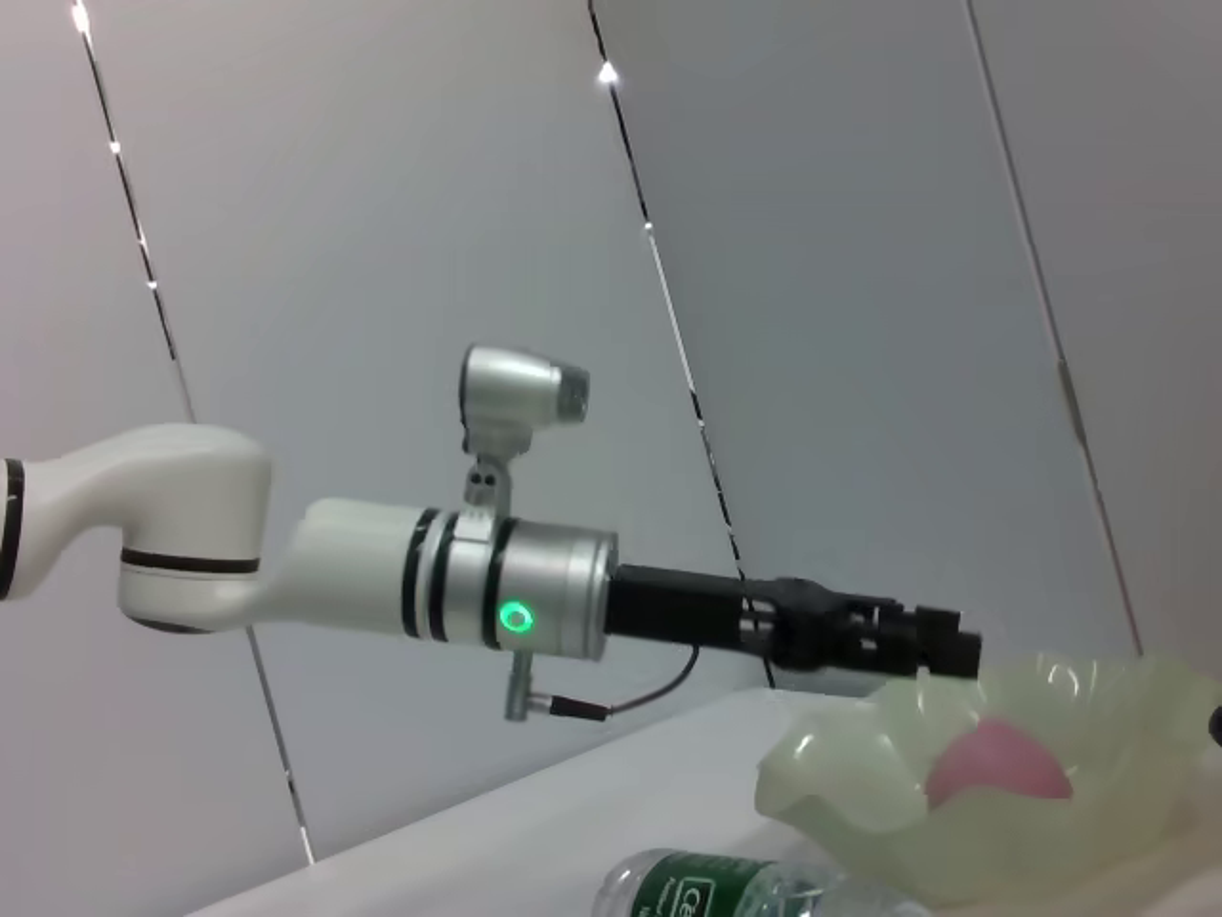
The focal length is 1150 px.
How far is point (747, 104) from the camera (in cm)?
83.2
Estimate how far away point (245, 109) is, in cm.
86.9
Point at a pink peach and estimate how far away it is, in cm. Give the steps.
Position in the image: (997, 767)
Edges: (934, 765), (1052, 756)
Span in pixels = sqrt((1052 - 934)^2 + (765 - 756)^2) = 118 px
Actual span: about 5.2 cm
Distance from the camera = focal length * actual span / span in pixels = 1150 * 5.2 / 118 = 50.7 cm
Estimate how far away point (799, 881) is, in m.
0.423
